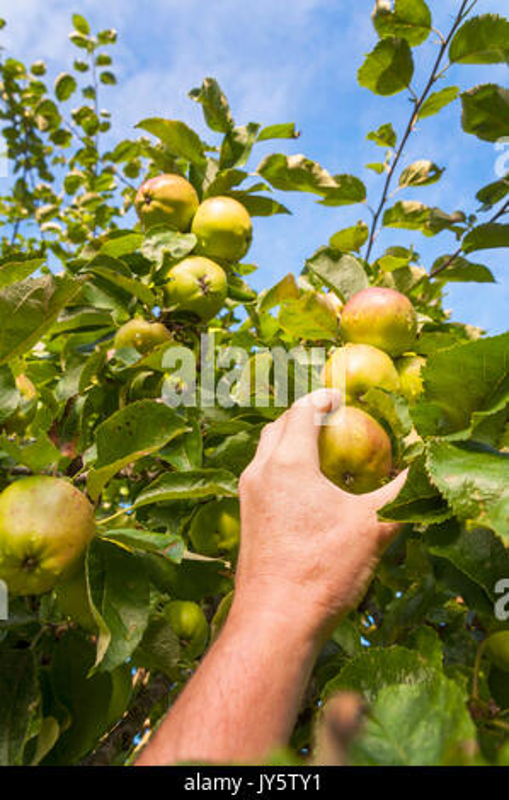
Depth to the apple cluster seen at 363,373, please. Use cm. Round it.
76 centimetres
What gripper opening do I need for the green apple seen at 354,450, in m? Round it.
0.07 metres
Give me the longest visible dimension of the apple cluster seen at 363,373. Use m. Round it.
0.18 metres
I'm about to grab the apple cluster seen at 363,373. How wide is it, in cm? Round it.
8 centimetres
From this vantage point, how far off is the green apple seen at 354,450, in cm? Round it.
68 centimetres
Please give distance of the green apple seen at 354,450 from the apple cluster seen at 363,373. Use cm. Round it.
10 centimetres
